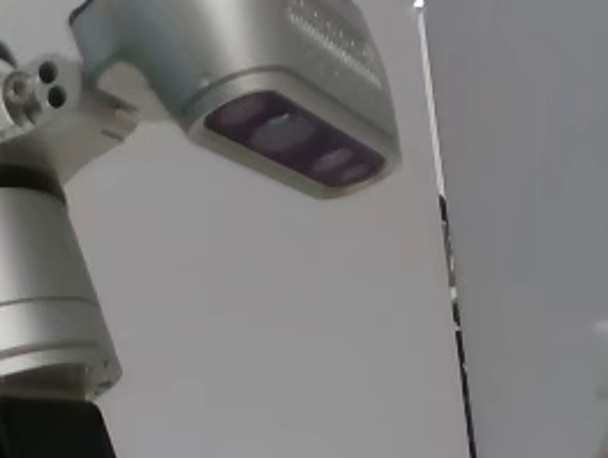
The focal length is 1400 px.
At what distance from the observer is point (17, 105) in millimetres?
348

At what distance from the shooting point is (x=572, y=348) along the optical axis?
843 mm

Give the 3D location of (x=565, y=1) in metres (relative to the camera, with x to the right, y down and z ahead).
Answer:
(0.151, -0.131, 0.822)

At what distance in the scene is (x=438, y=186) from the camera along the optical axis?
948mm

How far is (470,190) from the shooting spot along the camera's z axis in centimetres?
92.2

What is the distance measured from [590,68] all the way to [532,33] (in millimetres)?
56

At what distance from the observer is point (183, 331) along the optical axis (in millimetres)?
872

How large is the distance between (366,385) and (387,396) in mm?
17

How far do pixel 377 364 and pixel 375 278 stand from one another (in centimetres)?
5.7

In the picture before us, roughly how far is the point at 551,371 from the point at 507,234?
93mm

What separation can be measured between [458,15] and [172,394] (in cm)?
30.6

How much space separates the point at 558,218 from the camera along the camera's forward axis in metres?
0.846

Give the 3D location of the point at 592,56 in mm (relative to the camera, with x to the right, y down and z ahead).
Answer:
(164, -97, 805)

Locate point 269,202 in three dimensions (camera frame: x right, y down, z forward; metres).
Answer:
(-0.022, -0.017, 0.900)

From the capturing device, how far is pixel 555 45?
0.834 meters

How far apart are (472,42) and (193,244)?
0.723 feet

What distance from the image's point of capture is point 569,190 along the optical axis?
0.832 m

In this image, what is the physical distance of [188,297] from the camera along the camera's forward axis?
0.875m

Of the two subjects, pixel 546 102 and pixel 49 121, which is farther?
pixel 546 102

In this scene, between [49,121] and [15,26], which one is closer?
[49,121]
